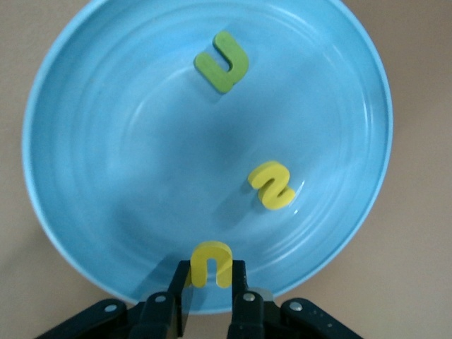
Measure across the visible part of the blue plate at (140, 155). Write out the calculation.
Actual size ≈ 19.2 cm
Opposite edges: (22, 150), (389, 150)
Size in the image = 389 - 22 = 367 px
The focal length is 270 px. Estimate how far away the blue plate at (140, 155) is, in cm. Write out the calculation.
Depth = focal length * actual size / size in the image = 270 * 19.2 / 367 = 14.1 cm
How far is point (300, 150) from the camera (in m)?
0.17
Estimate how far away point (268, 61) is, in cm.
15.0
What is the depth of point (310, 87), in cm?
15.9
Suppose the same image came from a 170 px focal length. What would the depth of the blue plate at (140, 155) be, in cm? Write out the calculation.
Depth = focal length * actual size / size in the image = 170 * 19.2 / 367 = 8.9 cm
